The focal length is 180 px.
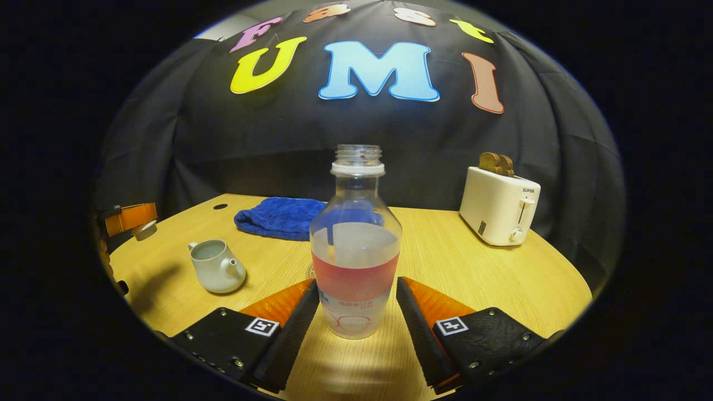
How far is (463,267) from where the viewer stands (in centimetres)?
25.1

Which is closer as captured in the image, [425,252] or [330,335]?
[330,335]

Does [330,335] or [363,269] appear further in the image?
[330,335]

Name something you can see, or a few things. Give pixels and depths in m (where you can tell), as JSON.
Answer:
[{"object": "small teapot lid", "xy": [146, 229]}, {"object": "white toaster", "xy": [498, 215], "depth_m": 0.274}, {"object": "clear water bottle", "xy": [356, 250]}, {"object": "grey teapot", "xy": [214, 268], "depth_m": 0.163}, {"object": "wooden table", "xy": [473, 278], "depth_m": 0.218}]

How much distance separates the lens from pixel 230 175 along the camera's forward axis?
608 millimetres

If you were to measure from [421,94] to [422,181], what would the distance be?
11.94 inches

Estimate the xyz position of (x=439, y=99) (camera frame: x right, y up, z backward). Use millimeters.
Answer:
(239, 355, -397)

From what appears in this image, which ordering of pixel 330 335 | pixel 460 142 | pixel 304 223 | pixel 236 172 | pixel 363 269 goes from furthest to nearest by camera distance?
pixel 236 172
pixel 460 142
pixel 304 223
pixel 330 335
pixel 363 269

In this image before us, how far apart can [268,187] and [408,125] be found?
534 mm

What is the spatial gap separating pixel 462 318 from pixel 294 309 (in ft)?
0.33

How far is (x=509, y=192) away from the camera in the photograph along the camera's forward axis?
0.806 feet

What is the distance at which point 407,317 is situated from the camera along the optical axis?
0.10 meters

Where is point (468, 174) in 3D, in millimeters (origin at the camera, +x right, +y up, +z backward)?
(306, 97, -420)

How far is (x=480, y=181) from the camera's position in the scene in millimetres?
347

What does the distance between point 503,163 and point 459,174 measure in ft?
0.59

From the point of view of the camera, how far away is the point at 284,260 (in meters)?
0.28

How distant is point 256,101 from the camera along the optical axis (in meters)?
0.47

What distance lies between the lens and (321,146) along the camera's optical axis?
1.684 ft
